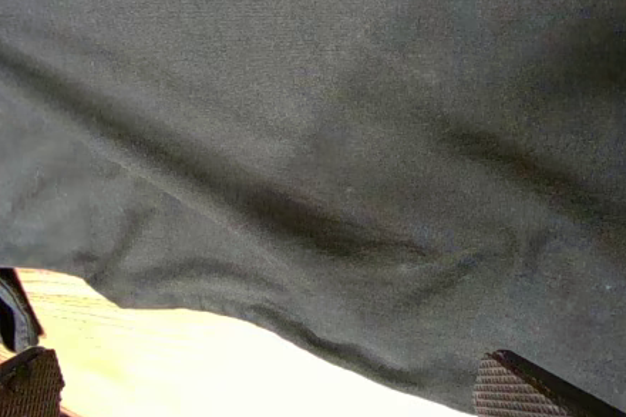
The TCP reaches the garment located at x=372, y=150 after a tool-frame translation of 1 inch right, 1 inch up and 3 inches forward.
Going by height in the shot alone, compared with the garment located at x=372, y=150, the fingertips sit lower.
